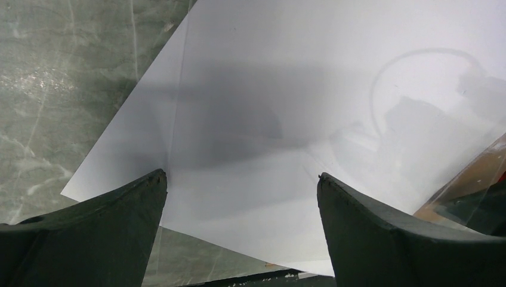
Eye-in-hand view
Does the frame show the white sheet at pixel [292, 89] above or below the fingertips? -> above
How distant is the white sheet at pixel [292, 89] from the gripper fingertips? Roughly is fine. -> 6 centimetres
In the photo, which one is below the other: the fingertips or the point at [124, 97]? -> the fingertips
